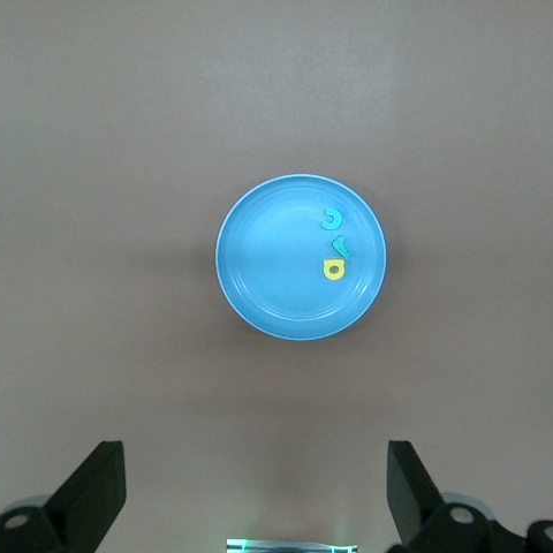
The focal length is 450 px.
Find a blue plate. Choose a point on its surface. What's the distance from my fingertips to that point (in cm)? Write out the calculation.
Where the fingertips would meet: pixel (257, 450), depth ≈ 16.4 cm
Blue plate: pixel (301, 254), depth ≈ 53.6 cm
Forward = object depth − fingertip depth = 53.6 − 16.4 = 37.2 cm
Right of the fingertips ≈ 2.9 cm
Down from the fingertips ≈ -9.5 cm
Straight-line distance = √(forward² + right² + down²) = √(37.2² + 2.9² + (-9.5)²) = 38.5 cm
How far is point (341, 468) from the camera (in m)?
0.62
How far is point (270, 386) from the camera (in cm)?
58.9
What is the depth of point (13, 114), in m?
0.51
